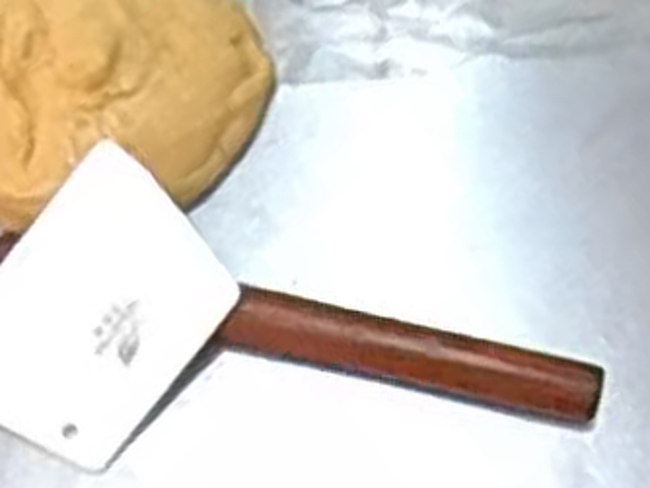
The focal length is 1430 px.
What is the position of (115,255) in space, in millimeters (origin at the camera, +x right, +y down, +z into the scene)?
(-92, 5, 636)

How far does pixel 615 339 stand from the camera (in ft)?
2.136

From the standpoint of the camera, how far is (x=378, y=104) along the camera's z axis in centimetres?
69.9

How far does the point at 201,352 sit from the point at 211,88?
123 millimetres

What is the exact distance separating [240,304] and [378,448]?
0.290 feet

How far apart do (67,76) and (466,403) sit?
230 mm

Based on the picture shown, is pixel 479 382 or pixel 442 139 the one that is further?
pixel 442 139

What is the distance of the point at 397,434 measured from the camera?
2.081ft

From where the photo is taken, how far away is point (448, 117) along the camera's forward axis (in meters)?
0.699

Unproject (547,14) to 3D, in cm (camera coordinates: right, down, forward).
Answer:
(11.0, -11.3, 69.9)

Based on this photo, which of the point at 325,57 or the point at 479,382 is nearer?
the point at 479,382

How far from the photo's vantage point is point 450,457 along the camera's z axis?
631mm

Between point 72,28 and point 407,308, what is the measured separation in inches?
7.83

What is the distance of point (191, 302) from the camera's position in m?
0.638

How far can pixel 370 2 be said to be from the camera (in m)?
0.705

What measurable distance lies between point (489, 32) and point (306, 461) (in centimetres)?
23.0

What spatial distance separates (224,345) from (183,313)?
0.075 feet

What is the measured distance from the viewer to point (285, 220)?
2.229 ft

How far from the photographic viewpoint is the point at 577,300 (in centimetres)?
66.2

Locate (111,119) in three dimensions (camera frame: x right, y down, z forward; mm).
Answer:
(-95, -56, 646)
